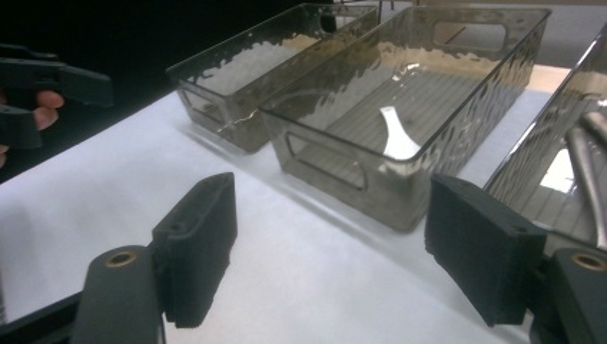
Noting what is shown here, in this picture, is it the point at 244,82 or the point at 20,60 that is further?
the point at 244,82

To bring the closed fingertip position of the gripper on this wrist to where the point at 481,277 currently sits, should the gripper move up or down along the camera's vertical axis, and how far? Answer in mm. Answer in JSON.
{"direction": "down", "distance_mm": 19}

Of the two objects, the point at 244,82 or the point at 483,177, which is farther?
the point at 244,82

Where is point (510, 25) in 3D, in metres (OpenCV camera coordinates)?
(0.219, -0.155, 0.326)

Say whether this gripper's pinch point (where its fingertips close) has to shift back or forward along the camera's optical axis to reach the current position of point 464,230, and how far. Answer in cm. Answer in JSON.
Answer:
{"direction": "back", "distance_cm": 3.1}

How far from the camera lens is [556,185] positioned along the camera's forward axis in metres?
0.242

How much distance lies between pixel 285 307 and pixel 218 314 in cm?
5.0

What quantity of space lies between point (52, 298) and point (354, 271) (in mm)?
260

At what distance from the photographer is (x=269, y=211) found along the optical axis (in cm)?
28.7

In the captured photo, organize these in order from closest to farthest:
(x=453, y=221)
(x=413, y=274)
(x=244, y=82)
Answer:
1. (x=453, y=221)
2. (x=413, y=274)
3. (x=244, y=82)

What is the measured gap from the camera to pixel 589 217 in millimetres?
218

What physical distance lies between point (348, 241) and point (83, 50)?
1.697 ft

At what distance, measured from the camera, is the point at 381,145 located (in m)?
0.319

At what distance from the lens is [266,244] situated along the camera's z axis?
26.1cm

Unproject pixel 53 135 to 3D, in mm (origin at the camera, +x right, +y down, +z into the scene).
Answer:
(-381, -56, 472)

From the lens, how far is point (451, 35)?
375 millimetres

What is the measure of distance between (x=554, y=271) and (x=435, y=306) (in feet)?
0.507

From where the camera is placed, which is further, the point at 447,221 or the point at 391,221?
the point at 391,221

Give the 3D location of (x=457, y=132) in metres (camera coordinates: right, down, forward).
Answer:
(0.113, -0.029, 0.228)

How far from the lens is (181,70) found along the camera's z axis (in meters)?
0.404

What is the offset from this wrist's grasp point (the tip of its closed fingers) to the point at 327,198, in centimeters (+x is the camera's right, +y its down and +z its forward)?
(1.3, 1.7, 17.0)

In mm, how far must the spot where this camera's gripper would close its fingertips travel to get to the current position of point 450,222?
42

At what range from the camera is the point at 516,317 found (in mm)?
71

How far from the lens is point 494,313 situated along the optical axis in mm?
72

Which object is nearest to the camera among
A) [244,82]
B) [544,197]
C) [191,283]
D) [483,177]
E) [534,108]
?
[191,283]

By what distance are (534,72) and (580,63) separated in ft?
0.507
